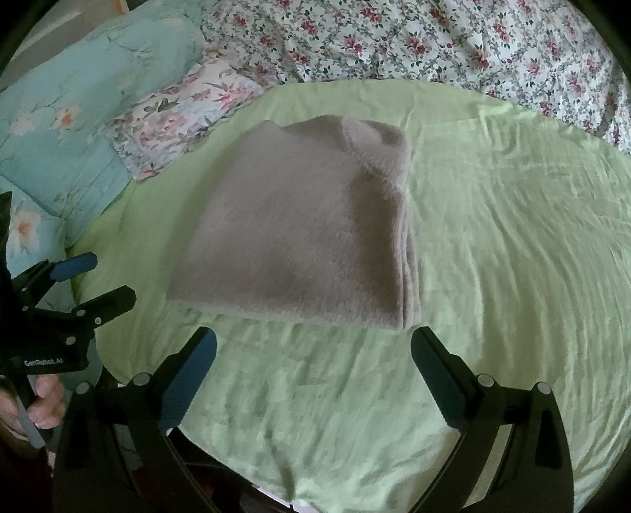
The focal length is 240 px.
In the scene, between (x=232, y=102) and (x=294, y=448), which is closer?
(x=294, y=448)

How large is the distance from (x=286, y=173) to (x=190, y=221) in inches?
6.14

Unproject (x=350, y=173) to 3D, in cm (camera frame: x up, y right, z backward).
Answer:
(8.9, 3.8, -22.7)

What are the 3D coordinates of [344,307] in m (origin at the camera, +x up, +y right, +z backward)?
(-0.031, 0.023, -0.167)

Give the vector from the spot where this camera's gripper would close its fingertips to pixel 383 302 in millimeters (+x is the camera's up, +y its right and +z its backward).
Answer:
(9, 48, -31)

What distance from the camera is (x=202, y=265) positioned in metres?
0.22

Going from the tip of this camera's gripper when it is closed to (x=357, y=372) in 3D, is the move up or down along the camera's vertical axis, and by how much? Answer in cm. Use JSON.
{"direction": "down", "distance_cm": 4.6}

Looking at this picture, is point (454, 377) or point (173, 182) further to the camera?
point (173, 182)

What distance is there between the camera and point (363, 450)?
0.446 feet

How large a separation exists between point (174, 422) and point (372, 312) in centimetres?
13.5

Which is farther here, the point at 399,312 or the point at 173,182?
the point at 173,182

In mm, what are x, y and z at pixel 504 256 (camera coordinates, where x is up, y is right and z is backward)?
(7, 195, -189)

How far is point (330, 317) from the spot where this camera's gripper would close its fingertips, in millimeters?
40

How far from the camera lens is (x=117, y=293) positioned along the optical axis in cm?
10.6

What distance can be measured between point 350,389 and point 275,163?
0.778 feet

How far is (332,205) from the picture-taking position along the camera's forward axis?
21.4 cm

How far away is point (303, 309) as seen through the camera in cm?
17.5

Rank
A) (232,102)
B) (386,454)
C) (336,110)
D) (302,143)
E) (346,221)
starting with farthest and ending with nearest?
1. (232,102)
2. (336,110)
3. (302,143)
4. (346,221)
5. (386,454)

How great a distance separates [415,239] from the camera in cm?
22.4

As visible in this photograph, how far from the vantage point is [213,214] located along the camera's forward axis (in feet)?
0.80

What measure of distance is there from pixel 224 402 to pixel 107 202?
0.54 metres

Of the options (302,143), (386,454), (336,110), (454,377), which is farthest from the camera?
(336,110)

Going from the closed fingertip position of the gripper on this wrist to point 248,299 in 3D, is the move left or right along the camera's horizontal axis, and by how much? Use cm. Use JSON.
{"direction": "left", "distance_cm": 5.3}

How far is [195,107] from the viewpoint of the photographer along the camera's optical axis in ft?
1.48

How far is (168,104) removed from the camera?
0.42 metres

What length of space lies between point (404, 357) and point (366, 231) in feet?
0.34

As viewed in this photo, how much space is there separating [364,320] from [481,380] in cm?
10.0
